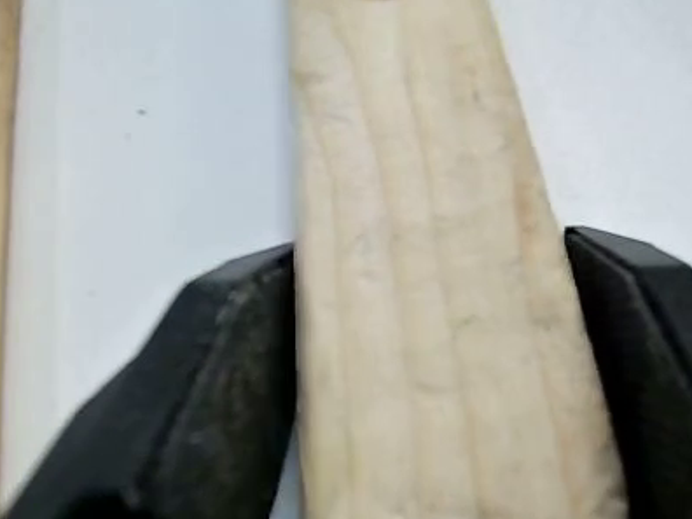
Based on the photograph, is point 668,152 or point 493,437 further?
point 668,152

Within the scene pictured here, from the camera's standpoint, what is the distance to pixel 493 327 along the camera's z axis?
0.07 meters

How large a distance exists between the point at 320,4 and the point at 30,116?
3.05 inches

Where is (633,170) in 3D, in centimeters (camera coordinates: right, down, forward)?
(5.8, -1.8, 10.1)

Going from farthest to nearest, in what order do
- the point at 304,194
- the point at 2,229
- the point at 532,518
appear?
the point at 2,229 > the point at 304,194 > the point at 532,518

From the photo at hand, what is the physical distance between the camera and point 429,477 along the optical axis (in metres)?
0.07

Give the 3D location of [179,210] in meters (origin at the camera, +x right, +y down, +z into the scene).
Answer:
(-0.034, -0.010, 0.115)

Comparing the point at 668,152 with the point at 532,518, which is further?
the point at 668,152

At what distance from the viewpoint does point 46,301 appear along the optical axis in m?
0.11

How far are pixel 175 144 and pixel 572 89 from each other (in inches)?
3.48

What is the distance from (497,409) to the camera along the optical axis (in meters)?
0.07

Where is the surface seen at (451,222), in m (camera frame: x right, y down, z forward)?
(0.016, -0.006, 0.080)

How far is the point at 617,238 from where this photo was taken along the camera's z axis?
0.256 ft

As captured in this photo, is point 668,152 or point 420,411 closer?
point 420,411

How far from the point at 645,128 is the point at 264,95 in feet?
0.28

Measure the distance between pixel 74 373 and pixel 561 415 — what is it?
85 millimetres

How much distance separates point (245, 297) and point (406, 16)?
0.06 meters

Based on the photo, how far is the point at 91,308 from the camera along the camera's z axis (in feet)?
0.36

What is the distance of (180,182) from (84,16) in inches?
2.52

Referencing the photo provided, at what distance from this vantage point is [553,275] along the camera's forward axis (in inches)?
2.92

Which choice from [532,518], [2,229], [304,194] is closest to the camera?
[532,518]

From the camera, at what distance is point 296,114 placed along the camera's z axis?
3.78 inches

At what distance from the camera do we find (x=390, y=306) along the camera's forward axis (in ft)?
0.25
